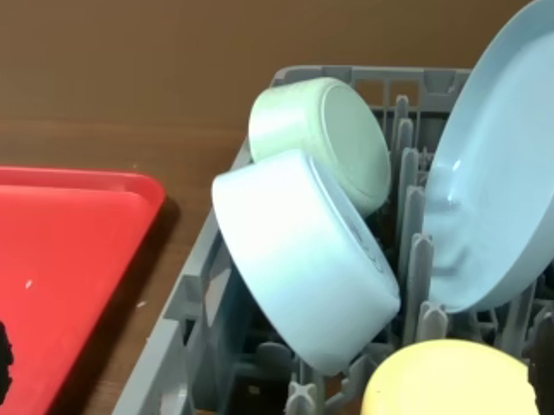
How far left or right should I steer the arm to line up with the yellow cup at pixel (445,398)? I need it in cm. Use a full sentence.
The side-to-side move that centers the gripper on the yellow cup at pixel (445,398) is 5.1cm to the right.
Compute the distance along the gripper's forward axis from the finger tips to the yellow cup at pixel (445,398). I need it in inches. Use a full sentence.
Counting only the direction the gripper points, the yellow cup at pixel (445,398) is ahead of the jaw tips by 1.6in.
